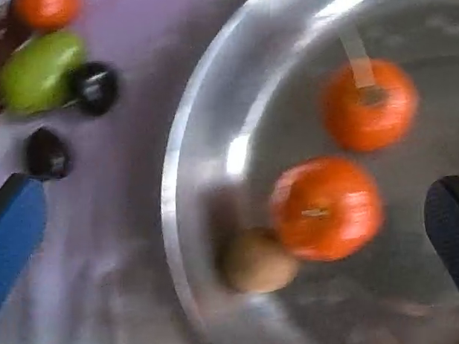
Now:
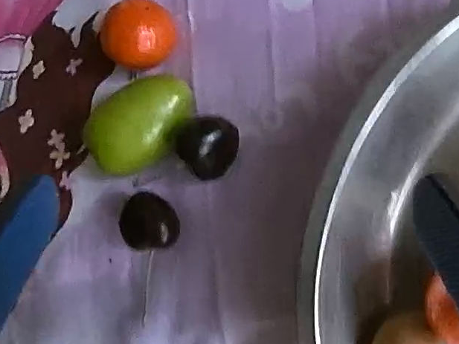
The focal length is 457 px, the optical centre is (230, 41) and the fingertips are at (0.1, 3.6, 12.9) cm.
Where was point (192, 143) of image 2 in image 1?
[80, 85]
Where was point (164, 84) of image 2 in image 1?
[62, 39]
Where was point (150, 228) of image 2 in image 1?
[47, 160]
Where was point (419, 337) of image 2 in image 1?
[264, 243]
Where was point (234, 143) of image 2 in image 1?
[115, 83]
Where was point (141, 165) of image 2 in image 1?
[41, 107]
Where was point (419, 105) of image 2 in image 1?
[262, 43]
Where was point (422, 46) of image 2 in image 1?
out of view
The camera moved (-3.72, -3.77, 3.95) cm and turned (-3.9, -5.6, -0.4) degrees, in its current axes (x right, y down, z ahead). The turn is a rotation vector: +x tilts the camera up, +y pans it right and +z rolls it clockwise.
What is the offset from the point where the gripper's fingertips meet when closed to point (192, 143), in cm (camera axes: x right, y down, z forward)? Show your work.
Same point in image 1: (80, 85)
Lens distortion: small
Without the rotation = (80, 85) rotated by (3.9, 5.6, 0.4) degrees = (128, 52)
Parallax in y = 52 - 143 = -91 px
Pixels from centre = 52 - 41 = 11 px
Depth = (focal length · move down - pixels from centre · move ahead) / parallax = (457 · (-3.77) - 11 · 3.95) / (-91) = (-1722.89 - 43.45) / (-91) = -1766.34 / (-91) = 19.4 cm
Right of the camera = (x - centre x) · depth / focal length = (192 - 230) · 19.4 / 457 = -1.6 cm
Down from the camera = (y - centre y) · depth / focal length = (143 - 41) · 19.4 / 457 = 4.3 cm
From the fingertips = (right, down, depth) - fingertips = (-1.6, 4.3, 19.4) - (0.1, 3.6, 12.9) = (-1.7, 0.7, 6.5) cm
Would the fingertips close on that exact spot? no
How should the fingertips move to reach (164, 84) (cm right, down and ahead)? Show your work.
Same point in image 1: (62, 39)
Lens distortion: small
Without the rotation = (62, 39) rotated by (3.9, 5.6, 0.4) degrees = (111, 7)
Parallax in y = 7 - 84 = -77 px
Pixels from centre = 7 - 41 = -34 px
Depth = (focal length · move down - pixels from centre · move ahead) / parallax = (457 · (-3.77) - (-34) · 3.95) / (-77) = (-1722.89 - (-134.3)) / (-77) = -1588.59 / (-77) = 20.6 cm
Right of the camera = (x - centre x) · depth / focal length = (164 - 230) · 20.6 / 457 = -3.0 cm
Down from the camera = (y - centre y) · depth / focal length = (84 - 41) · 20.6 / 457 = 1.9 cm
From the fingertips = (right, down, depth) - fingertips = (-3.0, 1.9, 20.6) - (0.1, 3.6, 12.9) = (-3.1, -1.7, 7.7) cm
Would the fingertips close on that exact spot? no
